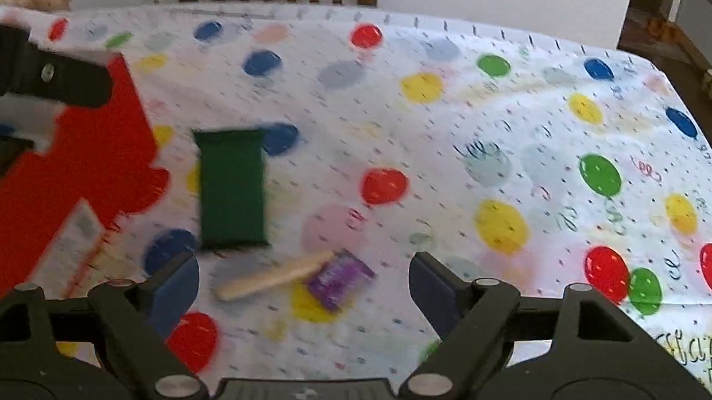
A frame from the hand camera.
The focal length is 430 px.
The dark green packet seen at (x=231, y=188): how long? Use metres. 0.084
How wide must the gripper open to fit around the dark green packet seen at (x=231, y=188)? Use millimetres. 47
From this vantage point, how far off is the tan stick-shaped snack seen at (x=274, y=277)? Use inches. 10.5
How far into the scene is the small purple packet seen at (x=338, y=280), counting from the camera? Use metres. 0.262
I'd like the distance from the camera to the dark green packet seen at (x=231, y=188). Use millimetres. 295
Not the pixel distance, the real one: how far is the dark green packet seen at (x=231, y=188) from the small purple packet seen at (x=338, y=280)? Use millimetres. 97
